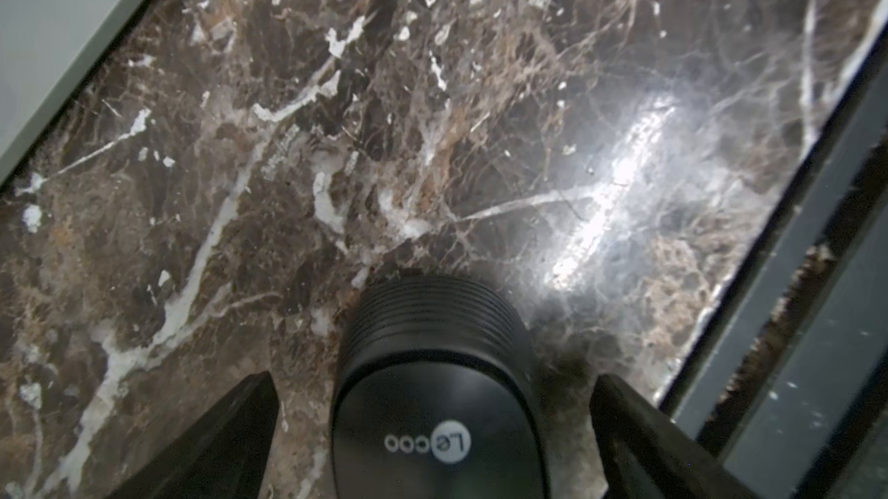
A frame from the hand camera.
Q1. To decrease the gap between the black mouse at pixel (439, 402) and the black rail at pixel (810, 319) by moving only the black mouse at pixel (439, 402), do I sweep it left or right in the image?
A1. right

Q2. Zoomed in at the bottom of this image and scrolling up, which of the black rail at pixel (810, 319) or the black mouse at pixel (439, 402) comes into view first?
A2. the black mouse

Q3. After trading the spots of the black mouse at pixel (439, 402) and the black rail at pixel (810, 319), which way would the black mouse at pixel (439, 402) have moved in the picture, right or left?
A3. right

